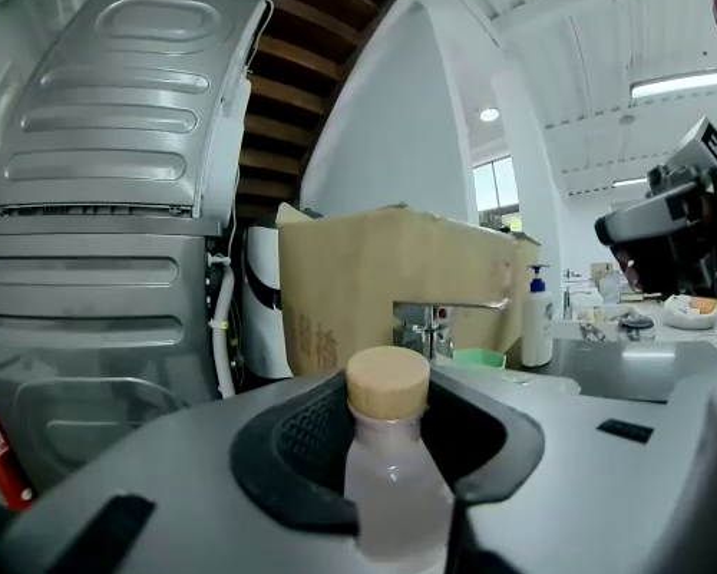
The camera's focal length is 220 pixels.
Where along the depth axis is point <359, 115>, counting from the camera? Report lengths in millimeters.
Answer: approx. 1186 mm
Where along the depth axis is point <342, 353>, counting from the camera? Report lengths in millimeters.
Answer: approx. 335 mm
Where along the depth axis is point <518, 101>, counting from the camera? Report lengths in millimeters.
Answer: approx. 994 mm
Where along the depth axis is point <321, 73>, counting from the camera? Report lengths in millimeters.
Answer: approx. 1021 mm
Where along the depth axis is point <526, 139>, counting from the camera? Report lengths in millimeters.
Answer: approx. 1030 mm
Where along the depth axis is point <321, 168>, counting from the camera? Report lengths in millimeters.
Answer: approx. 1642 mm
